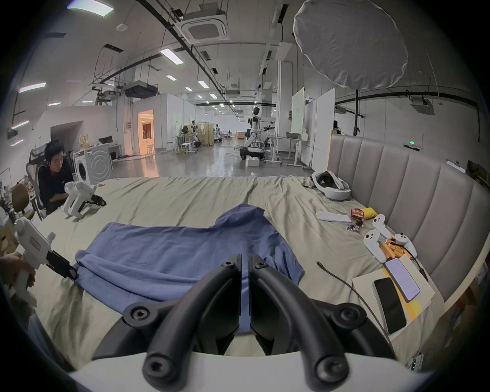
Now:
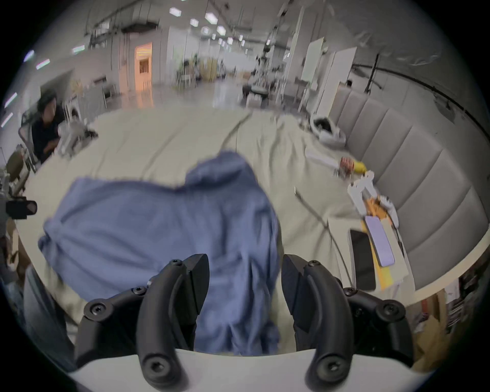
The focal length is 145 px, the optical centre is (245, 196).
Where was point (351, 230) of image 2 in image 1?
[375, 281]
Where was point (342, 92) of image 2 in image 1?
[336, 141]
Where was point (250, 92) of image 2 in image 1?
[248, 154]
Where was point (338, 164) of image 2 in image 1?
[349, 218]
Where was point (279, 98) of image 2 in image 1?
[274, 155]
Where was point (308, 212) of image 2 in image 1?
[333, 278]
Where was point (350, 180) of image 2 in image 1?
[363, 230]
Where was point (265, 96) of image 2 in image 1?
[262, 156]
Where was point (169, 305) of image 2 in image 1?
on the gripper
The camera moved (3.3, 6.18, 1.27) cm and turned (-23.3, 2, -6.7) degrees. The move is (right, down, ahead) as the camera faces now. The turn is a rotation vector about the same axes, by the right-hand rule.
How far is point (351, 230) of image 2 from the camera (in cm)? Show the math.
Match in image 1: (375, 281)
Lens distortion: too large to triangulate
Depth by eye ≈ 30.0 cm
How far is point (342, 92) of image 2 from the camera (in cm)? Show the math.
Match in image 1: (336, 141)
Lens distortion: too large to triangulate
Depth by eye ≈ 62.1 cm
